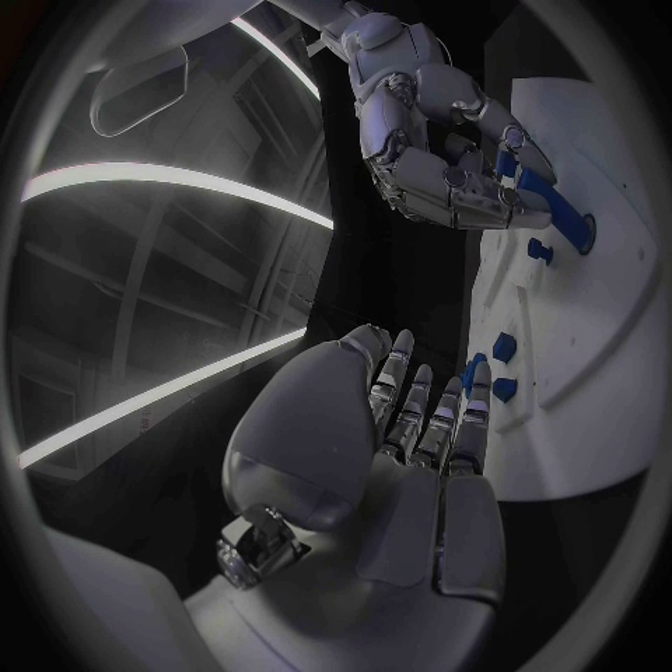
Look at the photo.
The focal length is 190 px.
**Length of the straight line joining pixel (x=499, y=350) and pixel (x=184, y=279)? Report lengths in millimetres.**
Approx. 2278 millimetres

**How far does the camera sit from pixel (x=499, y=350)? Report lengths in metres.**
Approx. 0.138 metres

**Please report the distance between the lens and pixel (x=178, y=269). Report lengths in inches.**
Approx. 56.8 inches

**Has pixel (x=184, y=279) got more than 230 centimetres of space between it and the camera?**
No

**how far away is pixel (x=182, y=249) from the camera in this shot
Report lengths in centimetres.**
Approx. 140.7 centimetres

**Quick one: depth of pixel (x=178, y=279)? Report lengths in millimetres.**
Approx. 1480 millimetres

